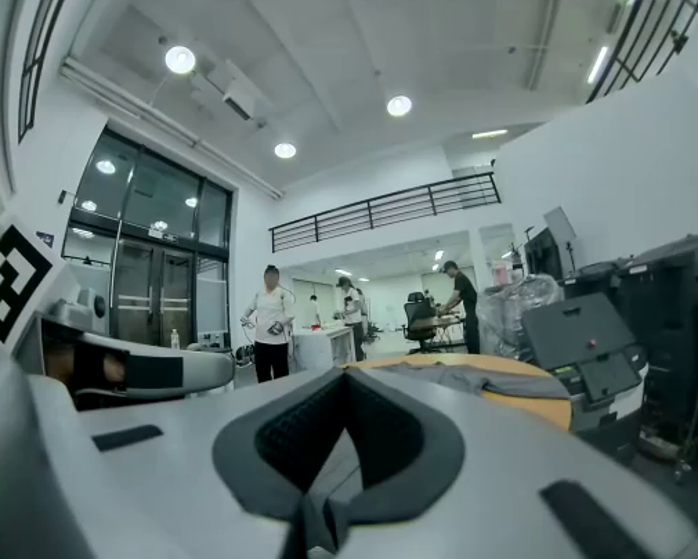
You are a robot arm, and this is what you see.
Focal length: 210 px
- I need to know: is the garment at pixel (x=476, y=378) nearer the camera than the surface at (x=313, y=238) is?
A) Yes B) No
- A
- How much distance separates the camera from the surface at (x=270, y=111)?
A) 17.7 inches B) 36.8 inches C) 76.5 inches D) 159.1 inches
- D
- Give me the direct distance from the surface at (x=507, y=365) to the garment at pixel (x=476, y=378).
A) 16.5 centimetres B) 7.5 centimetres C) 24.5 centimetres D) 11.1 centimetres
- C
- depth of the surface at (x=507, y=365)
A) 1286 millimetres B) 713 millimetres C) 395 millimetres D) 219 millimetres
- B
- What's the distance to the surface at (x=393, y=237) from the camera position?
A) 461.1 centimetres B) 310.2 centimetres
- A
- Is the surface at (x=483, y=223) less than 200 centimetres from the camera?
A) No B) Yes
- A
